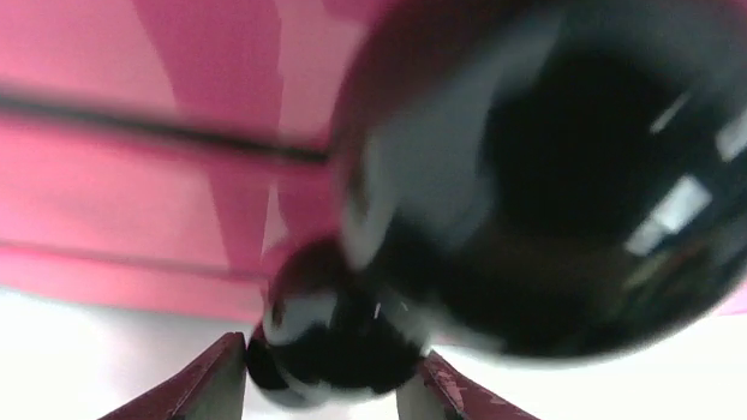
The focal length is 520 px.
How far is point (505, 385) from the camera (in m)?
0.192
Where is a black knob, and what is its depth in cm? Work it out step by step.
Position in the image: (338, 343)
Opposite edges: (270, 287), (377, 394)
Size in pixels = √((377 - 270)² + (394 - 287)²) = 151 px
True size ≈ 2.8 cm
Distance = focal length × true size / size in pixels = 520 × 2.8 / 151 = 9.6 cm
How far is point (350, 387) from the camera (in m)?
0.095
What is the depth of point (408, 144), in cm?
6.4
